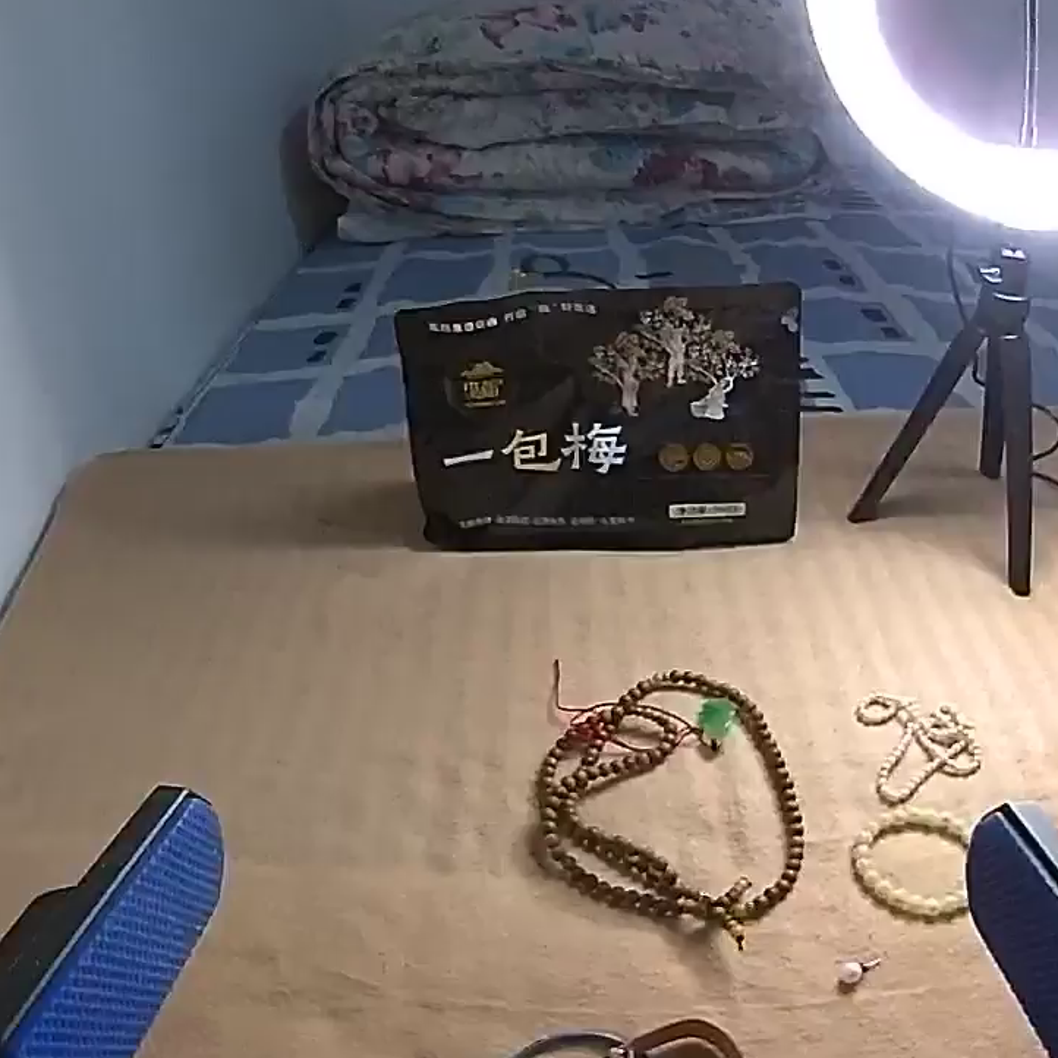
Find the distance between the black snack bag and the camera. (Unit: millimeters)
539
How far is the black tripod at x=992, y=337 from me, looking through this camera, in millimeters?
491
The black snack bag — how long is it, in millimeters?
236
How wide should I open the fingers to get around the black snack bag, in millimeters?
157
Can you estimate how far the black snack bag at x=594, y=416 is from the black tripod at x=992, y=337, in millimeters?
247
